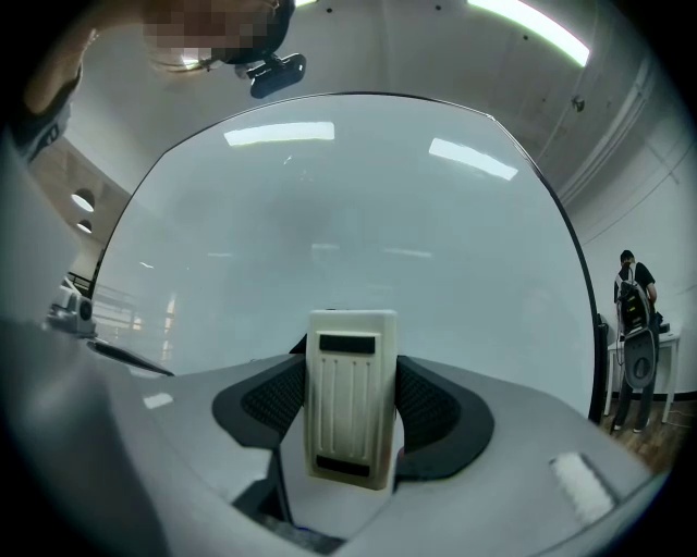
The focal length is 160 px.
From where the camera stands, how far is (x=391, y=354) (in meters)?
0.09

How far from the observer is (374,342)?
3.40 inches

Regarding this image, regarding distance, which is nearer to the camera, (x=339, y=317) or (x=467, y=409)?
(x=467, y=409)

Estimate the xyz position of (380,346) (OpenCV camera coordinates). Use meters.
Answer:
(0.017, 0.038, 0.085)

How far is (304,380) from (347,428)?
0.129ft

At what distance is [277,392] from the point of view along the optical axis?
0.211ft

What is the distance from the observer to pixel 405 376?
77 mm

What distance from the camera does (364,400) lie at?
0.08 m

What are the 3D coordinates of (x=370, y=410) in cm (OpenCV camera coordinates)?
(1.2, 7.7, 7.8)

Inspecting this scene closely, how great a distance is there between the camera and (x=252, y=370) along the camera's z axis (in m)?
0.06

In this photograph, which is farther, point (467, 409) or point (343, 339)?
point (343, 339)

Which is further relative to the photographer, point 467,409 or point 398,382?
point 398,382

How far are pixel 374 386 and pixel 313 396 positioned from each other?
0.04 m

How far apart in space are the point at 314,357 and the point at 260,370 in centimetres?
3.2

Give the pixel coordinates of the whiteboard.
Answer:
[361,207]

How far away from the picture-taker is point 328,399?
0.274 ft

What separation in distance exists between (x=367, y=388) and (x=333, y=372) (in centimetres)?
2.1

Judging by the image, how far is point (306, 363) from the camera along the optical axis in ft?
0.30
